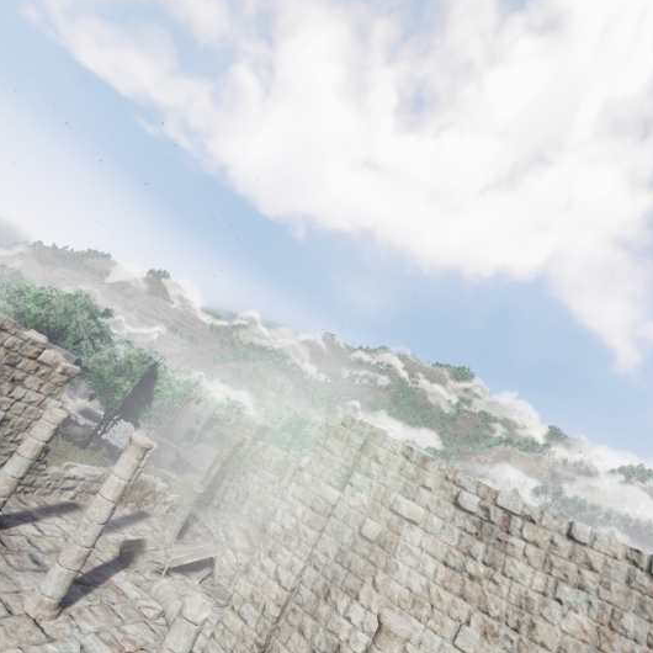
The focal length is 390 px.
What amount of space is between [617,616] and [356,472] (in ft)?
19.6

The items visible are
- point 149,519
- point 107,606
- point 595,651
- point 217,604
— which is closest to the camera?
point 595,651

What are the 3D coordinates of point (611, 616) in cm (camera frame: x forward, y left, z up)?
(721, -554, -564)

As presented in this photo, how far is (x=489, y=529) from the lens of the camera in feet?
28.4

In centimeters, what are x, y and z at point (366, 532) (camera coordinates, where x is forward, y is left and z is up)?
(943, -101, -503)

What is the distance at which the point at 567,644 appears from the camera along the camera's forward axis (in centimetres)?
728

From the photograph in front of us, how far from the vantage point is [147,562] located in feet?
44.3

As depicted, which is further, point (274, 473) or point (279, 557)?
point (274, 473)

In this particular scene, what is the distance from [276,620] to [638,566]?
787 centimetres

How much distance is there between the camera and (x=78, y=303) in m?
45.9

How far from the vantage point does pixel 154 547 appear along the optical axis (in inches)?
550

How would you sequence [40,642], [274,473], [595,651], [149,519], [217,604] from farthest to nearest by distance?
1. [274,473]
2. [149,519]
3. [217,604]
4. [40,642]
5. [595,651]

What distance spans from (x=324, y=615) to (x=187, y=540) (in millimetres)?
10574

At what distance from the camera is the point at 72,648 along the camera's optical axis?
830cm

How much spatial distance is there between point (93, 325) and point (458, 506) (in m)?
37.3

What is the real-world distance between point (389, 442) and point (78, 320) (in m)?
34.0

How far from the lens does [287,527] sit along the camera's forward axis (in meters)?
9.99

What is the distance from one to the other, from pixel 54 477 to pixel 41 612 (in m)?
7.08

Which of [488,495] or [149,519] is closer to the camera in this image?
[488,495]

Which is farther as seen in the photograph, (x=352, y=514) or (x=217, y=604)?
(x=217, y=604)

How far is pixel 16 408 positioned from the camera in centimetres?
1307

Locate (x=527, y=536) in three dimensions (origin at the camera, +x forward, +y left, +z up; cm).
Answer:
(833, -445, -465)

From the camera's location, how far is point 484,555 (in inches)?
333
